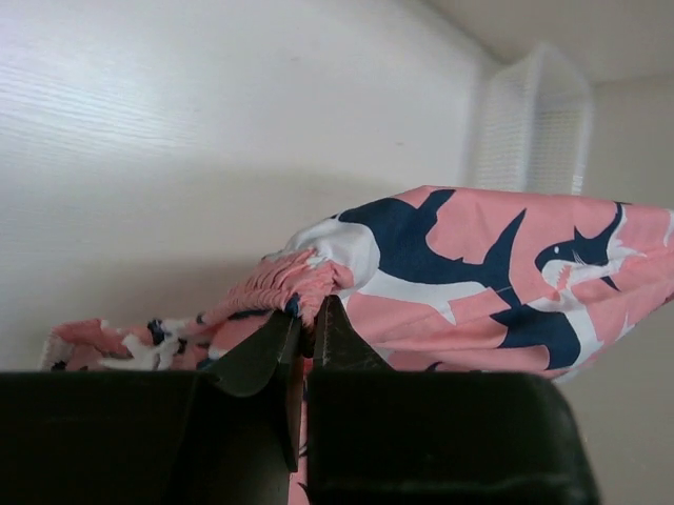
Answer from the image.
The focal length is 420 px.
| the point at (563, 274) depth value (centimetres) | 24.8 |
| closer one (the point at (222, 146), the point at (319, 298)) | point at (319, 298) |
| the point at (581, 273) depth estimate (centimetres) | 25.4 |
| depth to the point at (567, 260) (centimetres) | 25.0 |
